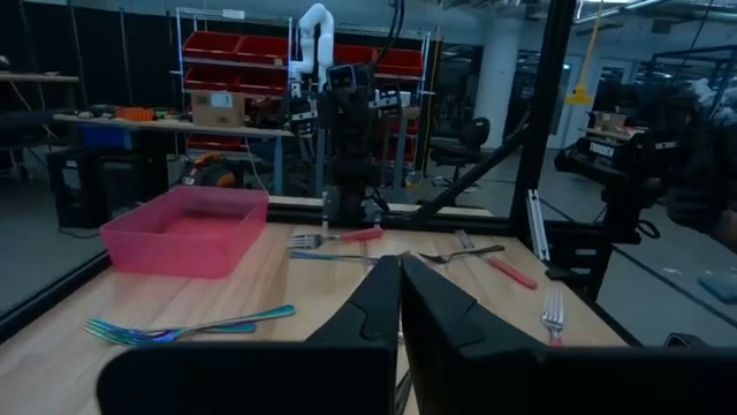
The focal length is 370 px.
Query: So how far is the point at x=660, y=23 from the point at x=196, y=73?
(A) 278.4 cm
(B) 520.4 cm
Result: (B) 520.4 cm
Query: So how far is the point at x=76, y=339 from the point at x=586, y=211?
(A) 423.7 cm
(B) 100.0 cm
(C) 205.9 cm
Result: (A) 423.7 cm
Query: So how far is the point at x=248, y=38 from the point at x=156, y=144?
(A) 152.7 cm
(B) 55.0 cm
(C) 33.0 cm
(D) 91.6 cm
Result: (A) 152.7 cm
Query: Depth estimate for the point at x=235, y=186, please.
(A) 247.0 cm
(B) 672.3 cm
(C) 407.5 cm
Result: (A) 247.0 cm
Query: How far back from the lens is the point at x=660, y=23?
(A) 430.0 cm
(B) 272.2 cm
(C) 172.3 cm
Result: (A) 430.0 cm
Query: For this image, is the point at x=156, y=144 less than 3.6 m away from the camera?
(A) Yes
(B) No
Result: (A) Yes
